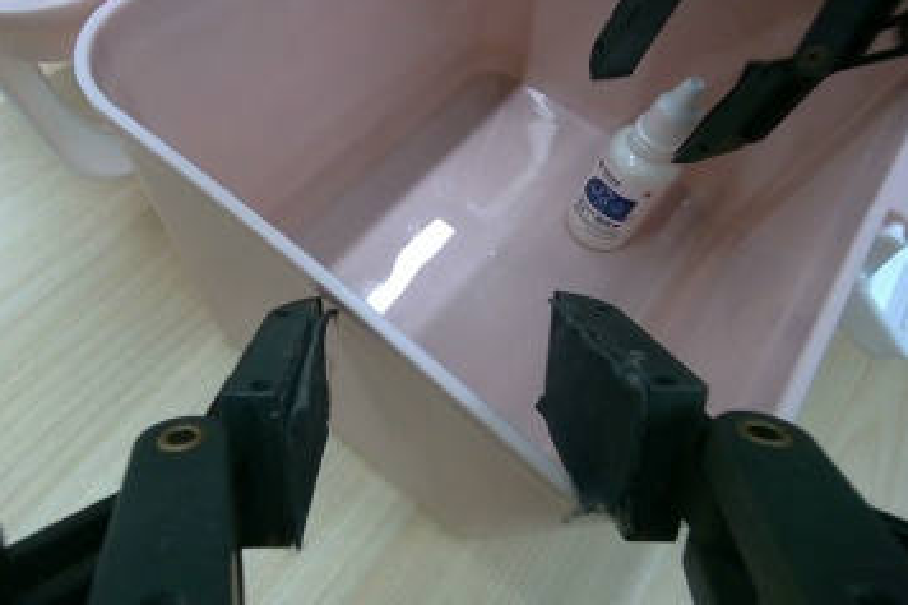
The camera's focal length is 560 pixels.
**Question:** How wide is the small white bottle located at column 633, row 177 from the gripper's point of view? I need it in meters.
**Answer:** About 0.03 m

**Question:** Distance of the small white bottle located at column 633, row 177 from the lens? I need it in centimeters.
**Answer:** About 21 cm

